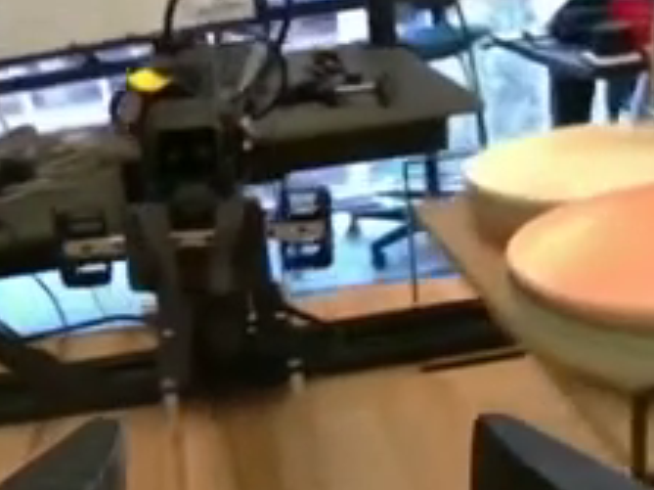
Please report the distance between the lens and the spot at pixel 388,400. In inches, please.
About 30.7 inches.
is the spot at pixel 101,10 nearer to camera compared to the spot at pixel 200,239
No.
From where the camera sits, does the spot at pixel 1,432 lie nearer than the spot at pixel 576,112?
Yes.
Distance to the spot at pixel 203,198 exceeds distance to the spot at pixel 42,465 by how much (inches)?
About 20.9 inches.
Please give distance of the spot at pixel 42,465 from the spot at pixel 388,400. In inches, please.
About 27.8 inches.
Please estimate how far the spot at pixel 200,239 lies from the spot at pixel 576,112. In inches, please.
About 100.1 inches.
